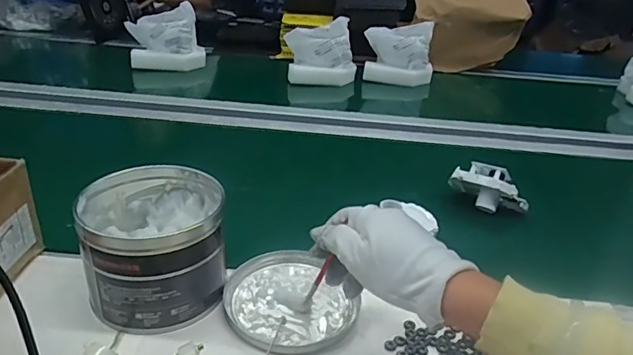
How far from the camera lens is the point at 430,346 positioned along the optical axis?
432 millimetres

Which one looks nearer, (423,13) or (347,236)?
(347,236)

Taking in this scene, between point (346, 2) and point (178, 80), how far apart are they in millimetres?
461

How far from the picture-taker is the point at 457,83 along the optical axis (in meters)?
1.172

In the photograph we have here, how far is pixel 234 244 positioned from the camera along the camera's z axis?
5.759 ft

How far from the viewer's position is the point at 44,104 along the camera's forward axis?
88.0 centimetres

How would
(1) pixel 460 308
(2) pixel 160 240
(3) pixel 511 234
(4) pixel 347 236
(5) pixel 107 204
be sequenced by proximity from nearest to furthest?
(1) pixel 460 308 → (4) pixel 347 236 → (2) pixel 160 240 → (5) pixel 107 204 → (3) pixel 511 234

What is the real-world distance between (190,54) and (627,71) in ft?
3.370

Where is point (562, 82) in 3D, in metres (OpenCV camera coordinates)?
(0.674, -0.260, 1.324)

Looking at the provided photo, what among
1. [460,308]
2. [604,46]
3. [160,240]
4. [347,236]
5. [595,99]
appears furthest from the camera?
[604,46]

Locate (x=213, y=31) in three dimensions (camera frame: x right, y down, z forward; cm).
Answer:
(-28.7, -40.8, 134.4)

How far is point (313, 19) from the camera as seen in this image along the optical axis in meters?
1.244

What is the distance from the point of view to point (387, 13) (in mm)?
1203

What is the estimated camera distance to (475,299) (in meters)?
0.323

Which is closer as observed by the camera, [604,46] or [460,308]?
[460,308]

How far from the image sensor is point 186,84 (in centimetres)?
116.1

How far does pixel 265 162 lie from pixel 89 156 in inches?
23.61

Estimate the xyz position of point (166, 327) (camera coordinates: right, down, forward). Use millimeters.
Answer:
(-133, 133, 426)

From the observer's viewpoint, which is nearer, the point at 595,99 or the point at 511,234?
the point at 511,234

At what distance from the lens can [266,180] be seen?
176.8 centimetres

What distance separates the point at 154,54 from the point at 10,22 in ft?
1.777

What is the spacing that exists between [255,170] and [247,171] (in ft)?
0.101

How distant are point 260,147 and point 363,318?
1.310 m
